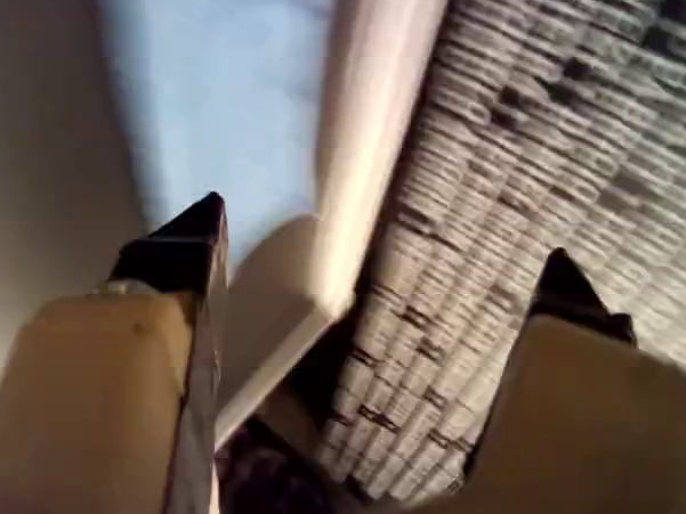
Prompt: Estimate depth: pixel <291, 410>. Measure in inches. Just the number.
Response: 53.2

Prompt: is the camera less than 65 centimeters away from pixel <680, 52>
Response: Yes.

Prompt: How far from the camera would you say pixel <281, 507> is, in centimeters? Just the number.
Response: 128.7

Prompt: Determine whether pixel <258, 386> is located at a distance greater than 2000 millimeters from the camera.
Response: No.

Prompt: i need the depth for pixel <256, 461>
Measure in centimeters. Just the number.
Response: 129.6

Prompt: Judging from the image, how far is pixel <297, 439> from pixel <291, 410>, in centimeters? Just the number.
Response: 10.3

